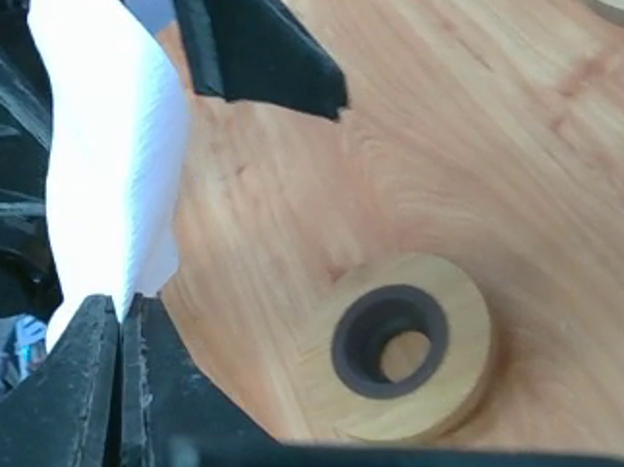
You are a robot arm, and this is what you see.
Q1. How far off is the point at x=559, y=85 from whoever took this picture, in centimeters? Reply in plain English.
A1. The range from the camera to the point at x=559, y=85 is 48.8 cm.

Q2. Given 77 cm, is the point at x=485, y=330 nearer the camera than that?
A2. Yep

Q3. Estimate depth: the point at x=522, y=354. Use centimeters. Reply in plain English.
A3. Measured from the camera, the point at x=522, y=354 is 42.2 cm away.

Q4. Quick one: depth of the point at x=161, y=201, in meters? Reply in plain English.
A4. Relative to the camera, the point at x=161, y=201 sits at a depth of 0.139 m.

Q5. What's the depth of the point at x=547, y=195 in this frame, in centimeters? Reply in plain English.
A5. The distance between the lens and the point at x=547, y=195 is 45.8 cm.

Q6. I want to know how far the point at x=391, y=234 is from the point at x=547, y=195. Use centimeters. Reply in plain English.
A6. The 3D distance between the point at x=391, y=234 and the point at x=547, y=195 comes to 8.4 cm.

